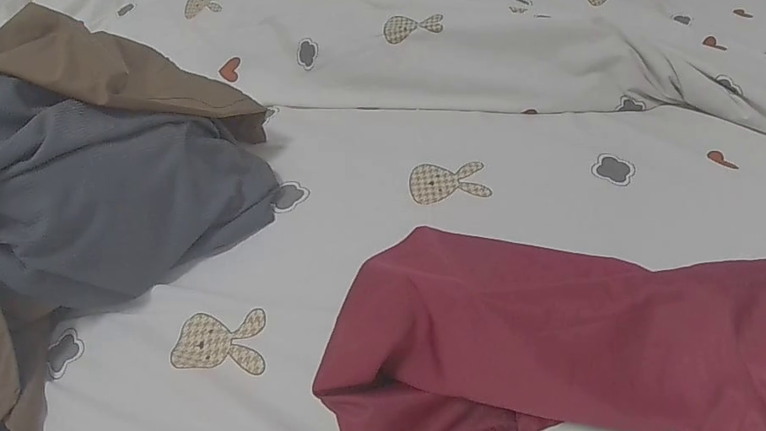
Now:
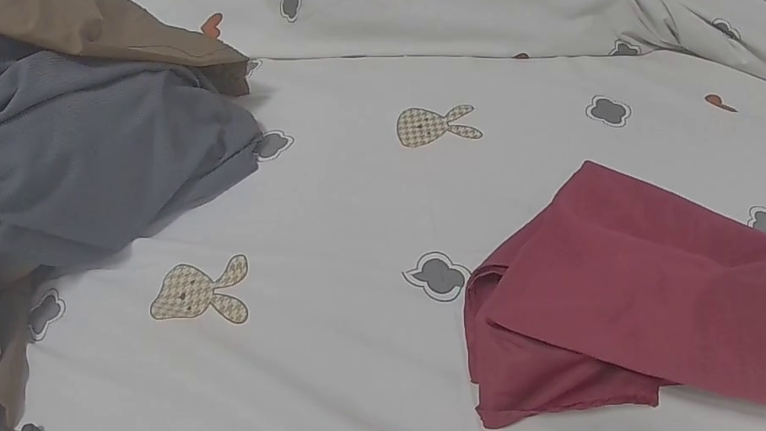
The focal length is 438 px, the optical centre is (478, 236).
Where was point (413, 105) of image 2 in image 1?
[425, 161]
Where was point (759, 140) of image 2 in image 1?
[759, 196]
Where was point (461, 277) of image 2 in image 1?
hidden
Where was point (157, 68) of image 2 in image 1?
[180, 120]
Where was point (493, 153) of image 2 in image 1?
[502, 212]
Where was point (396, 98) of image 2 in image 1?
[409, 153]
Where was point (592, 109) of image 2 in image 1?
[597, 167]
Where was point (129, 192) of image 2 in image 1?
[150, 241]
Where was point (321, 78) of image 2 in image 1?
[336, 130]
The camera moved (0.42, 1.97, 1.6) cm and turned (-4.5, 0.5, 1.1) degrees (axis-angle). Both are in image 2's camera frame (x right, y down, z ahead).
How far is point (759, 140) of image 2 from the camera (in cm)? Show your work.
Same point in image 1: (759, 196)
Lens distortion: too large to triangulate
Estimated depth ≈ 41.5 cm
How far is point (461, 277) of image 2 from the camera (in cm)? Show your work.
Same point in image 1: hidden, so can't triangulate
Estimated depth ≈ 30.1 cm
